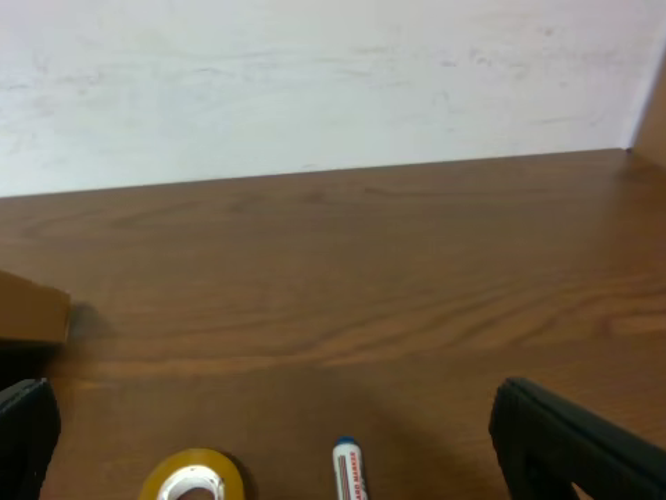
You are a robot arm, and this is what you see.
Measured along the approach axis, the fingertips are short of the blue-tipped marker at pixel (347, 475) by 4 inches.
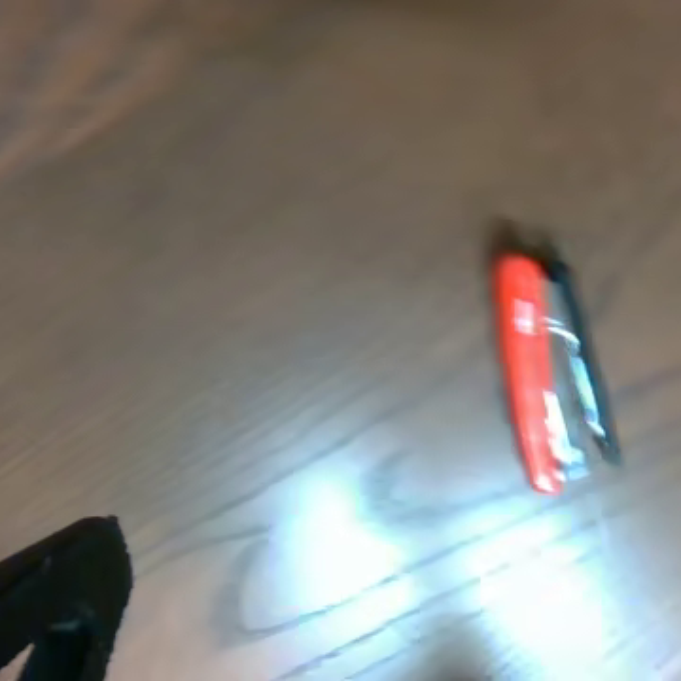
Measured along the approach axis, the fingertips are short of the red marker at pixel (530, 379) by 6 inches.
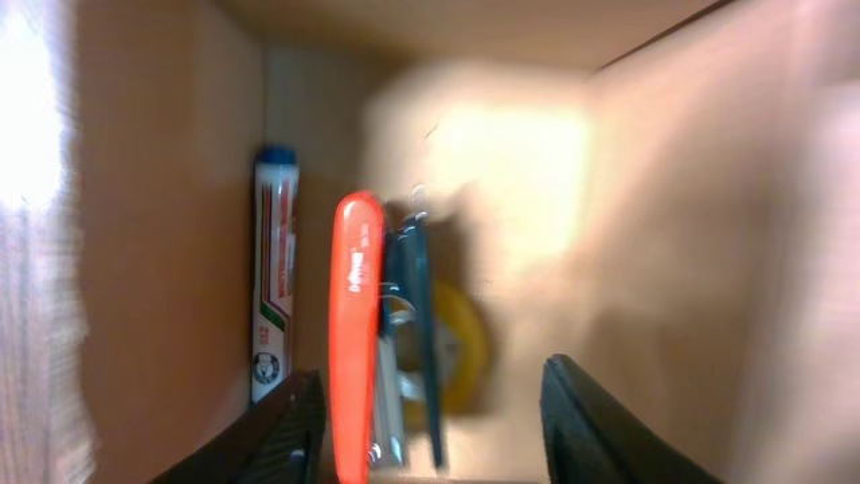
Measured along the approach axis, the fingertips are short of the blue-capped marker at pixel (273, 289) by 3 inches.
